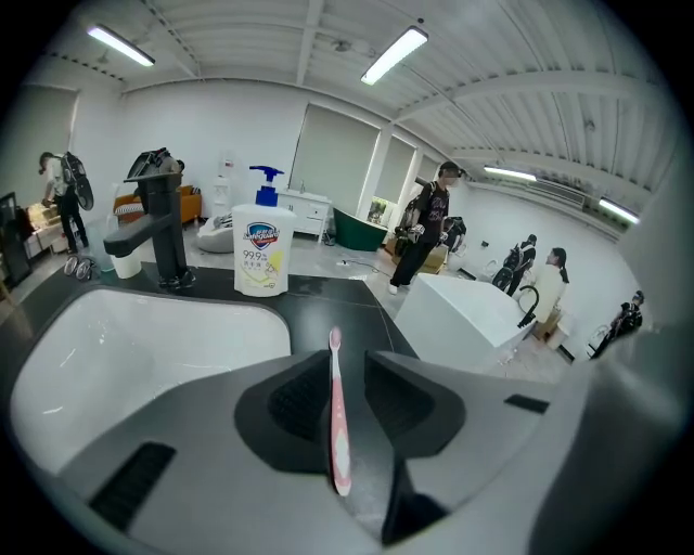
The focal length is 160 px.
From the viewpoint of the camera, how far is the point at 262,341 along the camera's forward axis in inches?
7.78

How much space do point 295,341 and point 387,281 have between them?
217.3cm

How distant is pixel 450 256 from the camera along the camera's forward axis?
3.945 metres

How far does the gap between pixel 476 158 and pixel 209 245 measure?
15.859 feet

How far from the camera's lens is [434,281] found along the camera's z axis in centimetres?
111.6

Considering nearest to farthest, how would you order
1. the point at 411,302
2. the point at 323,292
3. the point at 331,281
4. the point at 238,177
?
1. the point at 323,292
2. the point at 331,281
3. the point at 411,302
4. the point at 238,177

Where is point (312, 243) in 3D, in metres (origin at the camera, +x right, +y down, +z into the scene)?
(-0.617, -0.515, 2.798)

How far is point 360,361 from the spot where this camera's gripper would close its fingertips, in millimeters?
115

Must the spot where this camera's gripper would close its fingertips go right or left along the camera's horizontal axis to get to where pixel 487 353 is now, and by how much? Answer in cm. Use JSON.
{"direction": "right", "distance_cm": 68.6}

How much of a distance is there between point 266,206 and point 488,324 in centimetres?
115.1

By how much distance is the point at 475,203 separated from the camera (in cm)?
371.0

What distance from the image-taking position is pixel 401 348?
0.239 meters

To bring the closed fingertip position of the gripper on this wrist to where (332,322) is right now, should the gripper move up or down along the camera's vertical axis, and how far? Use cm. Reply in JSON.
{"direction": "down", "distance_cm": 2.9}

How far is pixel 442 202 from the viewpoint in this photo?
5.037 feet

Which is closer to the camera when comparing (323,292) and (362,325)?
(362,325)

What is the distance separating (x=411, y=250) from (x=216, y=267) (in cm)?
223.4

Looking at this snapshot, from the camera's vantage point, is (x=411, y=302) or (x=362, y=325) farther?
(x=411, y=302)

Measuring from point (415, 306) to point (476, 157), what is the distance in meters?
3.630

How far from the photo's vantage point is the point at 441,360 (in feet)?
2.806

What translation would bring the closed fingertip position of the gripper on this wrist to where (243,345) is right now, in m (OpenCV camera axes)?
(-0.146, 0.043, 0.073)

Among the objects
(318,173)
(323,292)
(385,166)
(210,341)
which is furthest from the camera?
(385,166)

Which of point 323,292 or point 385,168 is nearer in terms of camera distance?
point 323,292

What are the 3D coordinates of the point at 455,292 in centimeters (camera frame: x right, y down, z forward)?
(78.2, 14.3, 104.6)

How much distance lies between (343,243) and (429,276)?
2093 millimetres

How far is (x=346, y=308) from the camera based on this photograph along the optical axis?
30.1 centimetres

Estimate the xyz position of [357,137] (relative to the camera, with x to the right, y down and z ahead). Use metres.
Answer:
(0.186, -2.673, 2.654)

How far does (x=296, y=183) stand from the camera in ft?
9.091
